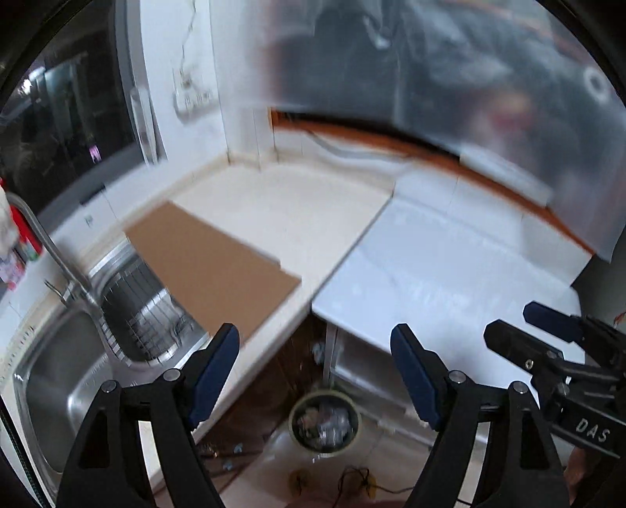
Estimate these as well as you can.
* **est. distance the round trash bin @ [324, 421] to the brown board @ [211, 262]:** 71.8 cm
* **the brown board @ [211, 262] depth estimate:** 44.1 cm
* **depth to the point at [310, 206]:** 56.0 cm
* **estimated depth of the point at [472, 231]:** 50.0 cm
